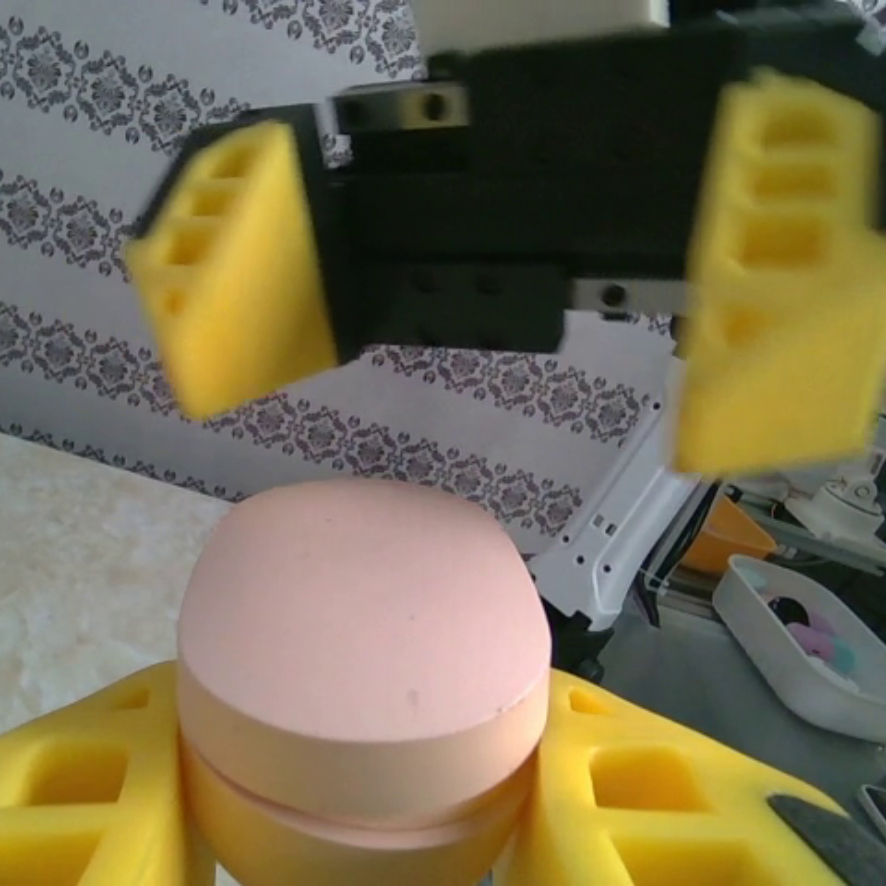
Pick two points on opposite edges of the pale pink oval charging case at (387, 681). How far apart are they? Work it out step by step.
Physical size ~ 3.6 cm
Edges: (177, 685), (546, 678)
Size in the image = sqrt((546 - 177)**2 + (685 - 678)**2) = 369 px
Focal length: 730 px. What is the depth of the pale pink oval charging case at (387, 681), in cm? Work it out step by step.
Distance from the camera = focal length * physical size / size in the image = 730 * 3.6 / 369 = 7.1 cm
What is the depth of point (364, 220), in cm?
18.1
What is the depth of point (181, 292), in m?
0.131
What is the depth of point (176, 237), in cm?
14.1
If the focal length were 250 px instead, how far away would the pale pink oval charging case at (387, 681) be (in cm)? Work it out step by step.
Distance from the camera = focal length * physical size / size in the image = 250 * 3.6 / 369 = 2.4 cm
